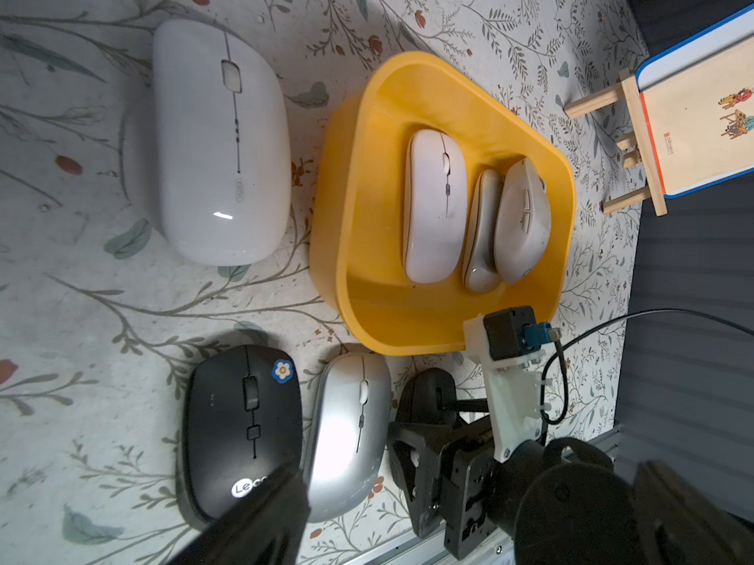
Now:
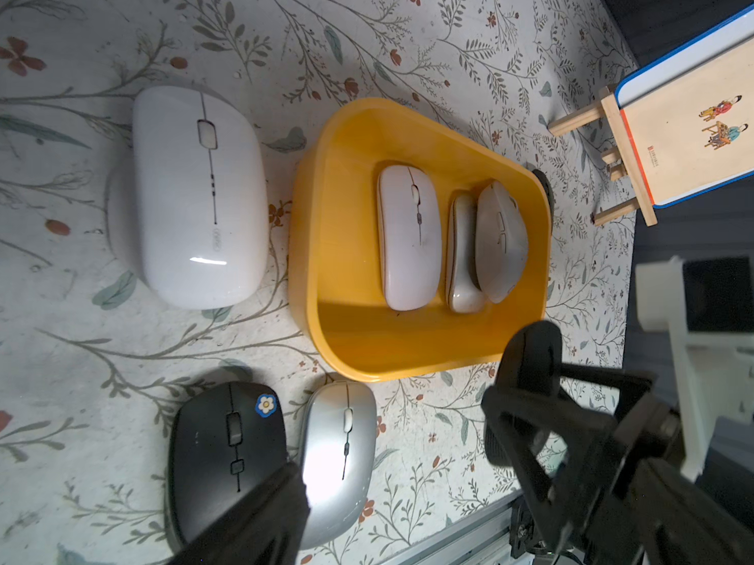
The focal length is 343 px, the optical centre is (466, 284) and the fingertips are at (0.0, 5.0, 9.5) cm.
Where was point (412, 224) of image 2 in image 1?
[440, 194]
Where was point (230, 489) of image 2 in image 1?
[245, 455]
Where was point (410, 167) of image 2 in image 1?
[442, 133]
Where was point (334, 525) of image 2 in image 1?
[343, 500]
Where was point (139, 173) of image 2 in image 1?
[159, 112]
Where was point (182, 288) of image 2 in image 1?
[200, 241]
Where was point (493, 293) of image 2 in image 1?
[509, 274]
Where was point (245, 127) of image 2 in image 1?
[269, 74]
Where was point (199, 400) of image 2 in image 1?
[213, 362]
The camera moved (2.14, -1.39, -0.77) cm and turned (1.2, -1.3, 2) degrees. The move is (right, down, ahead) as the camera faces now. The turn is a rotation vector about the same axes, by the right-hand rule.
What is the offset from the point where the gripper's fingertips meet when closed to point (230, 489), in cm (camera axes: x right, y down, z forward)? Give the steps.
In image 1: (245, 455)
Lens distortion: small
Corrected for the turn = (245, 455) rotated by (-1.2, 1.3, -2) degrees = (260, 469)
Disparity in x = 260 - 230 = 30 px
Pixels from centre = 260 - 466 = -206 px
Depth = (focal length × move right - pixels from centre × move ahead) / disparity = (343 × 2.14 - (-206) × (-0.77)) / 30 = (734.02 - 158.62) / 30 = 575.4 / 30 = 19.2 cm
Right of the camera ≈ -13.3 cm
Down from the camera ≈ 10.8 cm
From the fingertips = (right, down, depth) - fingertips = (-13.3, 10.8, 19.2) - (0.0, 5.0, 9.5) = (-13.3, 5.8, 9.7) cm
Between the fingers? no
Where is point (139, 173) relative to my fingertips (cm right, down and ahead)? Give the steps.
In image 1: (159, 112)
Lens distortion: small
Corrected for the turn = (159, 112) rotated by (-1.2, 1.3, -2) degrees = (170, 134)
Disparity in y = 134 - 173 = -39 px
Pixels from centre = 134 - 284 = -150 px
Depth = (focal length × move down - pixels from centre × move ahead) / disparity = (343 × (-1.39) - (-150) × (-0.77)) / (-39) = (-476.77 - 115.5) / (-39) = -592.27 / (-39) = 15.2 cm
Right of the camera ≈ -14.6 cm
Down from the camera ≈ -4.6 cm
From the fingertips = (right, down, depth) - fingertips = (-14.6, -4.6, 15.2) - (0.0, 5.0, 9.5) = (-14.6, -9.6, 5.7) cm
Between the fingers? no
